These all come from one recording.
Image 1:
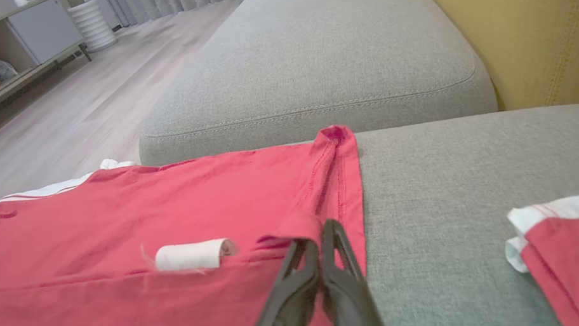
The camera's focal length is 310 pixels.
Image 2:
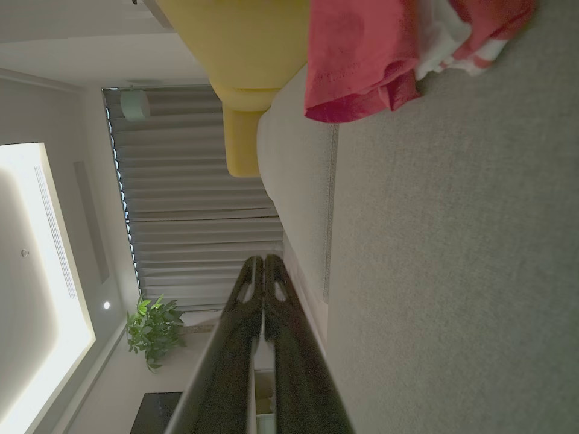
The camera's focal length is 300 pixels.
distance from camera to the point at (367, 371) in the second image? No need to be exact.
0.3 metres

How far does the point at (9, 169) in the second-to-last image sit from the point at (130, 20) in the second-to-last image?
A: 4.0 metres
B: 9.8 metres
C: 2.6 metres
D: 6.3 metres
C

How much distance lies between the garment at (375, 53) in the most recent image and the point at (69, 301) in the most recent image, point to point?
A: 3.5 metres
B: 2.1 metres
A

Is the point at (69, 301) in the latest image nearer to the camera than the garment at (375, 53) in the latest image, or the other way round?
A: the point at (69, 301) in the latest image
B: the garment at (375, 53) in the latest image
B

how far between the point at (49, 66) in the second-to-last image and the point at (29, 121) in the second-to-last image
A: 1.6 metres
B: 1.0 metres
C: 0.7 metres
C

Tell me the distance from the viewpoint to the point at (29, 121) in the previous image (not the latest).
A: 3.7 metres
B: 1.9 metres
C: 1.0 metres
B

